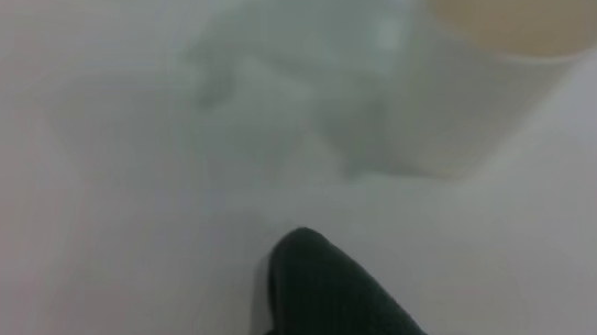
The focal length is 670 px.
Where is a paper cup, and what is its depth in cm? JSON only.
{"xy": [501, 24], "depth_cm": 25.3}
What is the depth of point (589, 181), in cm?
28.4
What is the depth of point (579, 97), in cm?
31.6
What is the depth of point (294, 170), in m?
0.268
